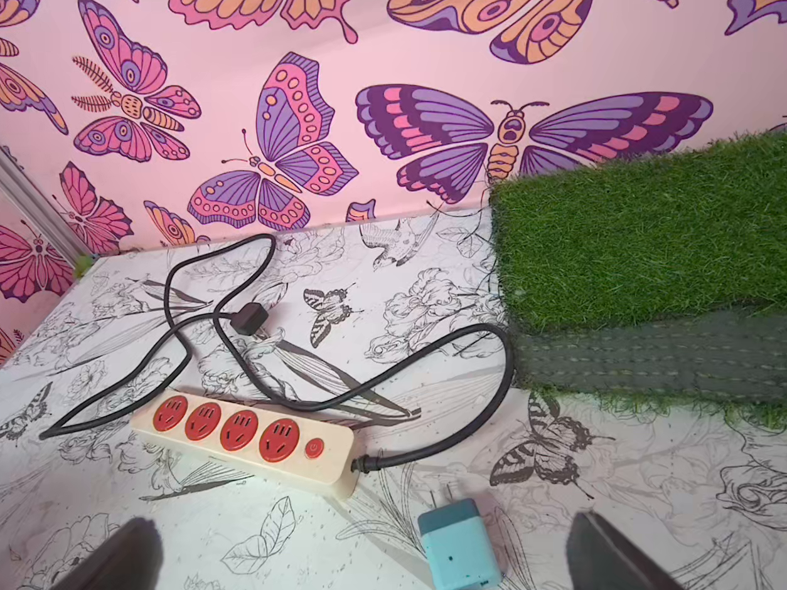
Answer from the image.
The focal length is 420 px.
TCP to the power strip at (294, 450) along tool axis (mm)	197
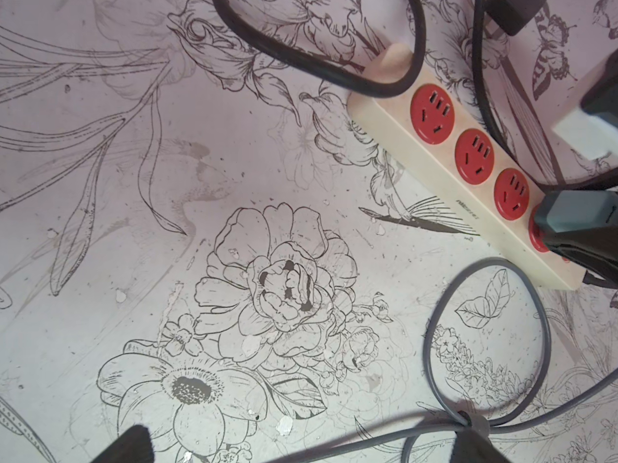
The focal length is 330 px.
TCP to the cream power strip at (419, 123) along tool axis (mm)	171
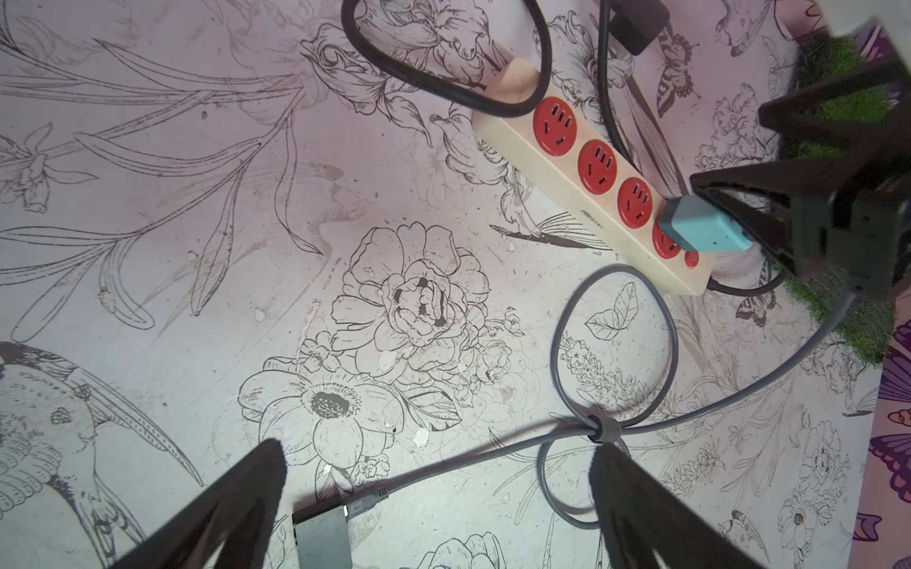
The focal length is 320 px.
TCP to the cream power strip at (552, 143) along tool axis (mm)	171
